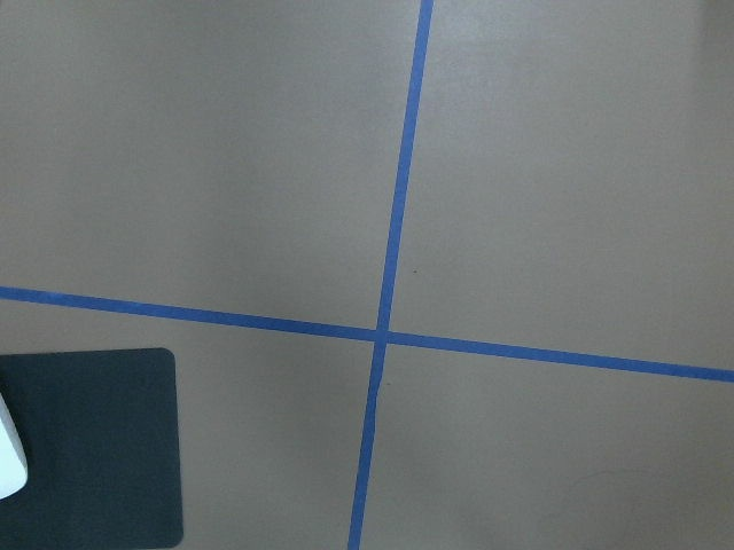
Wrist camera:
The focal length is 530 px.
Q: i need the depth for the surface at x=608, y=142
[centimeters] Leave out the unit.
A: 44.7
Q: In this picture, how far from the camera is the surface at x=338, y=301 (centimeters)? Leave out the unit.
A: 43.9
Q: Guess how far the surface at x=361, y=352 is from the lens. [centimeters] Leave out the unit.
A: 44.1
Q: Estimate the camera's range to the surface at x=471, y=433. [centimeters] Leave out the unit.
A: 44.7
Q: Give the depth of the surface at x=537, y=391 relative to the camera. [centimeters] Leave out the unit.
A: 44.9
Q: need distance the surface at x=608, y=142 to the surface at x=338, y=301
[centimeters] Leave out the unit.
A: 26.4
